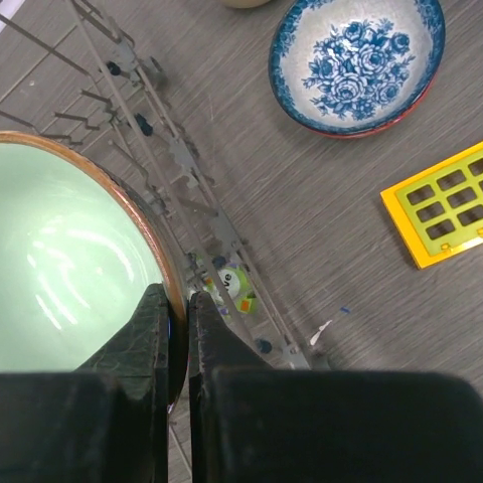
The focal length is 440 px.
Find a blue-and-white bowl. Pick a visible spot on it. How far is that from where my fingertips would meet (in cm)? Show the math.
Where the fingertips would meet: pixel (182, 300), depth ≈ 14.9 cm
Blue-and-white bowl: pixel (357, 49), depth ≈ 34.6 cm
Ahead = object depth - fingertip depth = 34.6 - 14.9 = 19.7 cm
Right of the fingertips ≈ 13.6 cm
Down from the fingertips ≈ -17.6 cm
Total distance = √(ahead² + right² + down²) = √(19.7² + 13.6² + (-17.6)²) = 29.7 cm
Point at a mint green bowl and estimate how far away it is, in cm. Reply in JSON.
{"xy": [34, 256], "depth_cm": 17.8}
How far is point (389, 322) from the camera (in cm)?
34.7
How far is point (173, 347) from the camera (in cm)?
9.3
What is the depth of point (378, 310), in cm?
35.2
